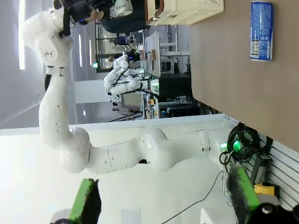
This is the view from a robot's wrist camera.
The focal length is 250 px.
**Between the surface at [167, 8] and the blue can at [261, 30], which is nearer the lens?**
the blue can at [261, 30]

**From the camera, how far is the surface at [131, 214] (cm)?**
roughly 214.3 cm

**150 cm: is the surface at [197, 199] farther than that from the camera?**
yes

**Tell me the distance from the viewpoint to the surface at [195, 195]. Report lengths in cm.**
roughly 220.9 cm

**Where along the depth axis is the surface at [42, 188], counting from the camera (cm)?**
roughly 197.9 cm

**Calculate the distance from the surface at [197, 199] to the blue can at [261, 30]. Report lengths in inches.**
roughly 80.2 in

